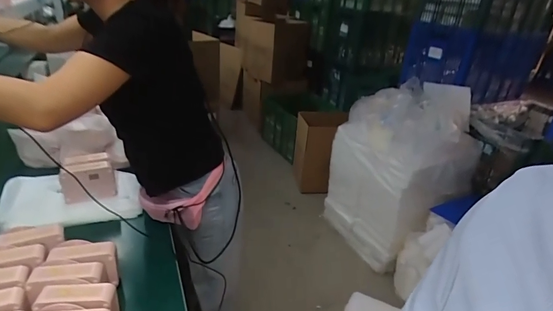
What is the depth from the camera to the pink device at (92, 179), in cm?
99.6
